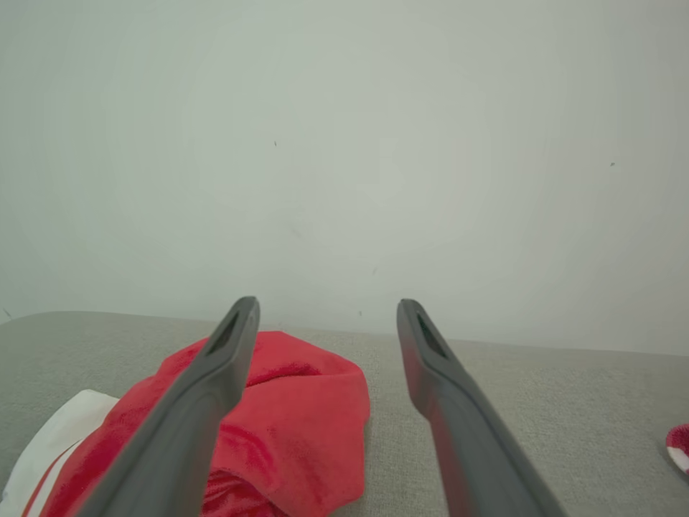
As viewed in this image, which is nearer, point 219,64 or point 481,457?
point 481,457

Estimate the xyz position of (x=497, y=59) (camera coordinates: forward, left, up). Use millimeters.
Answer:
(572, -237, 308)

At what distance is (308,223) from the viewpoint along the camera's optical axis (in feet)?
2.291

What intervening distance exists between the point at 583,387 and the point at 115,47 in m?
0.921

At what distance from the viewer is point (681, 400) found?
1.017 feet

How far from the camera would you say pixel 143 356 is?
1.307 feet

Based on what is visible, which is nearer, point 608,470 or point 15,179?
point 608,470

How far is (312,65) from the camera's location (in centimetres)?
62.6

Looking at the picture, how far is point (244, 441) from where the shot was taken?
0.572 ft

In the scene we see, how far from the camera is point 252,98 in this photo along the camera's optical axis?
659mm

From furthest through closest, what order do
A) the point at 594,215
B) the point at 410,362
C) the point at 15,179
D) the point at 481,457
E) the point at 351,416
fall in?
the point at 15,179 > the point at 594,215 > the point at 351,416 > the point at 410,362 > the point at 481,457

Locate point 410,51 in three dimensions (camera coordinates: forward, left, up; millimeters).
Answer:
(593, -106, 332)

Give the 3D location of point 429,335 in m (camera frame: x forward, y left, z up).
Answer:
(0.095, -0.023, -0.021)

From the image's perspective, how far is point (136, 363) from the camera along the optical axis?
1.251 feet

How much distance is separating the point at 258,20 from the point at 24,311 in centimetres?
97.9

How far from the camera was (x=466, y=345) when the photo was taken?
0.416 meters

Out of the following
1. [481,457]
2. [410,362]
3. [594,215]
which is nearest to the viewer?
[481,457]

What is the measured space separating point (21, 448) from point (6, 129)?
0.852 metres

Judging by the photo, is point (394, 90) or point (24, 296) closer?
point (394, 90)

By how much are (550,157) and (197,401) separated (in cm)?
66.1

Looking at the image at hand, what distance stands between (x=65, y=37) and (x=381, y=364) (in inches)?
34.36

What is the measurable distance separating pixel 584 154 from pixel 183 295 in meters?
0.826

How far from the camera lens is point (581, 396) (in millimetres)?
317
